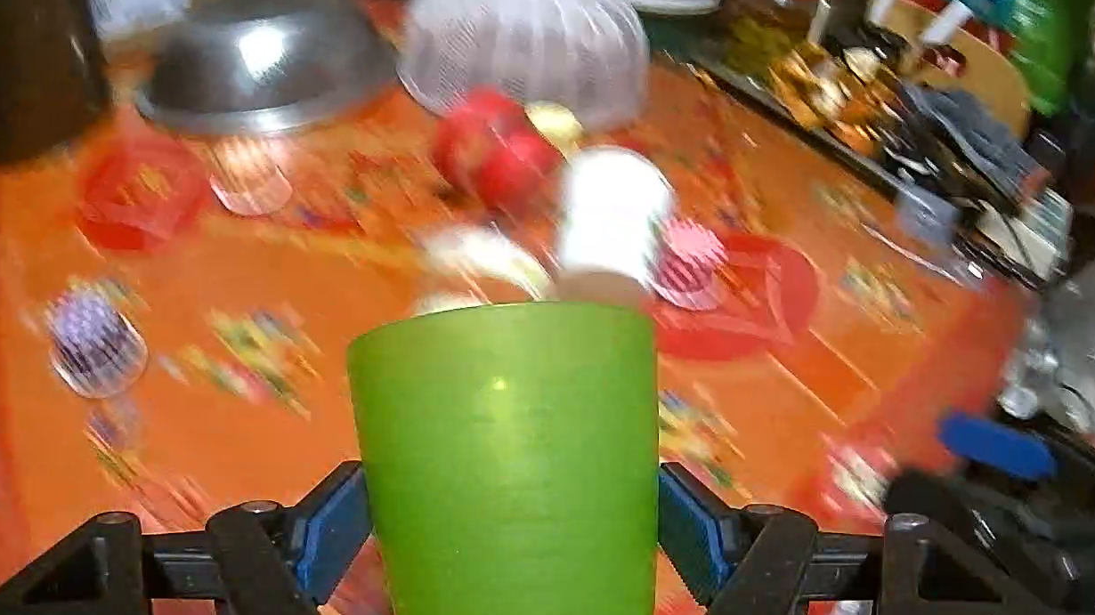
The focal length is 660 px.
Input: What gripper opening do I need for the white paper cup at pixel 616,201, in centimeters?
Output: 6 cm
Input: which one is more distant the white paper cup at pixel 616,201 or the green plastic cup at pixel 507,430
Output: the white paper cup
